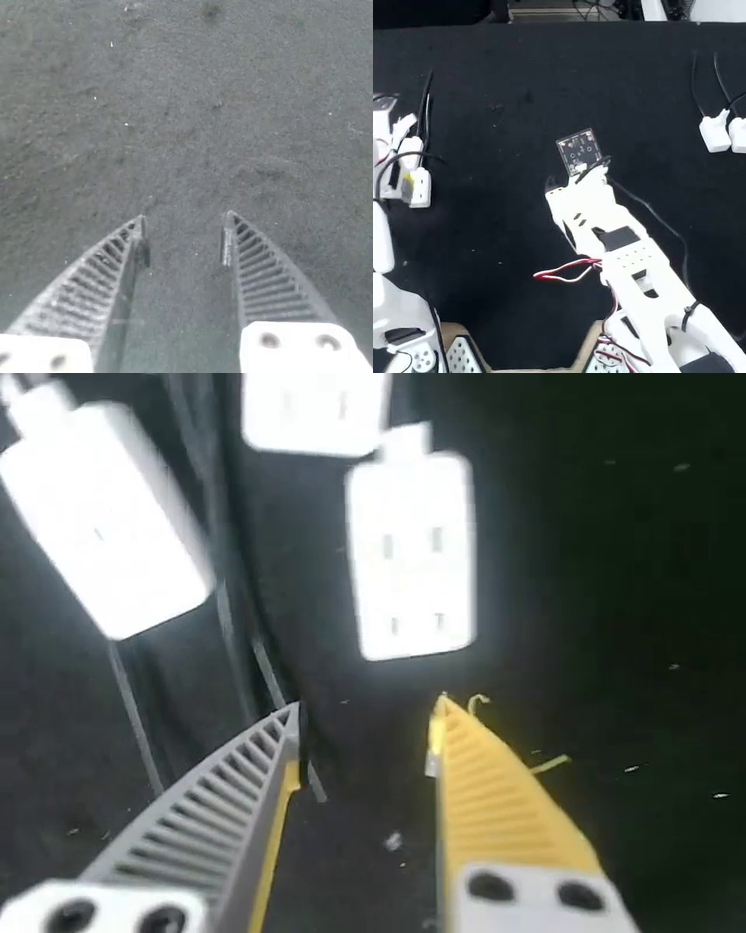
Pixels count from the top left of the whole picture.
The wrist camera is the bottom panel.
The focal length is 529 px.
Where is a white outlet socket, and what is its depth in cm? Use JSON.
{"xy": [415, 560], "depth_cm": 14.4}
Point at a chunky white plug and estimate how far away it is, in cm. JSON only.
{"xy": [106, 527], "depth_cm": 12.4}
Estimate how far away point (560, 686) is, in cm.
16.7
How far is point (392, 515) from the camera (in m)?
0.140
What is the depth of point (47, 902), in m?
0.069
